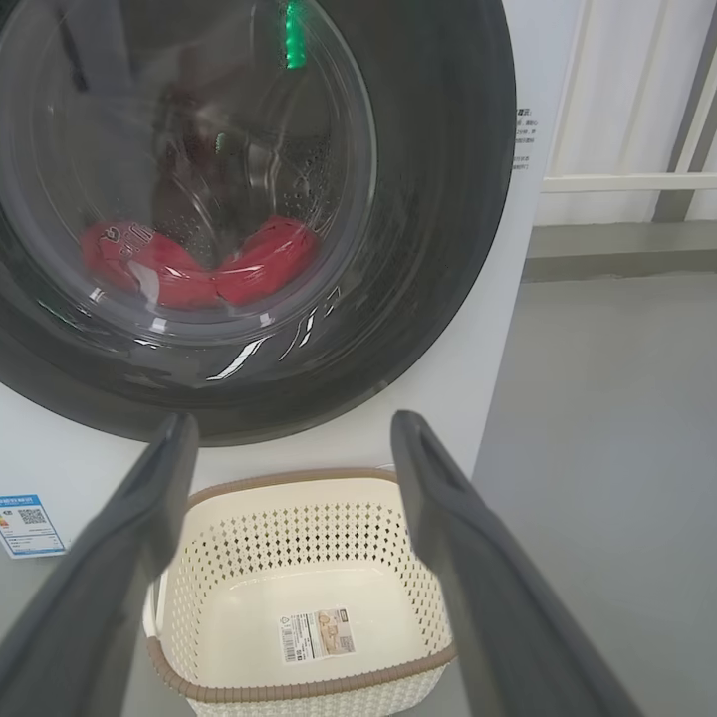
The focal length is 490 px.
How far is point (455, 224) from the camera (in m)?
0.36
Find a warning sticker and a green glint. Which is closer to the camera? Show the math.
Warning sticker: pixel (318, 638), depth ≈ 51.8 cm
Green glint: pixel (296, 41), depth ≈ 36.0 cm
Compare the depths: 36.0 < 51.8
Closer: green glint
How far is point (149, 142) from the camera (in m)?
0.42
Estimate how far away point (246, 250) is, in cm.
48.7
